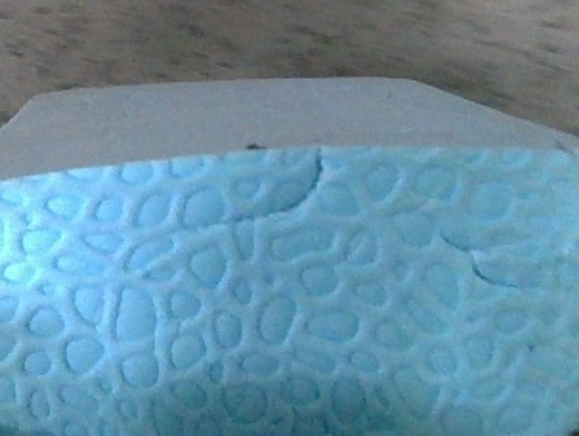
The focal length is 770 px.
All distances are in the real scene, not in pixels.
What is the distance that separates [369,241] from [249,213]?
0.011 meters

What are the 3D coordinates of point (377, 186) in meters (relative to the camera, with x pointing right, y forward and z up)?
(0.007, 0.068, 0.003)

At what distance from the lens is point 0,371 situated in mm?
67

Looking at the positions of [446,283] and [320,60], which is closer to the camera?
[446,283]

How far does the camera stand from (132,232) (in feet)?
0.214

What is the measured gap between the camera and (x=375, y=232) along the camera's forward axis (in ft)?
0.223

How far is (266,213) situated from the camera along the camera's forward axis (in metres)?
0.067

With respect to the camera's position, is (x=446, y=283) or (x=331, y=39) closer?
(x=446, y=283)

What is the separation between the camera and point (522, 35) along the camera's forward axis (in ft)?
0.587

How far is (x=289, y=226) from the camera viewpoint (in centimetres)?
6.7

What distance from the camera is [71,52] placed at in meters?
0.158

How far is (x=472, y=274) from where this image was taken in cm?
7.0

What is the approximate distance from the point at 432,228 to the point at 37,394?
1.49 inches

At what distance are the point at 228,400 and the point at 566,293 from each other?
3.1cm

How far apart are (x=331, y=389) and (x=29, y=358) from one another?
27 mm

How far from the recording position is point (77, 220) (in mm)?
64

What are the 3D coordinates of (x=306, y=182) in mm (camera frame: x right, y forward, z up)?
(1, 67, 3)

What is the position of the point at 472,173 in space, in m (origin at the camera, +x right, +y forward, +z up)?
(0.016, 0.069, 0.004)

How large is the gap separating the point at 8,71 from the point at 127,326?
0.353 feet

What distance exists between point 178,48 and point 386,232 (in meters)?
0.107

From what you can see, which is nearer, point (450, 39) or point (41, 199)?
point (41, 199)
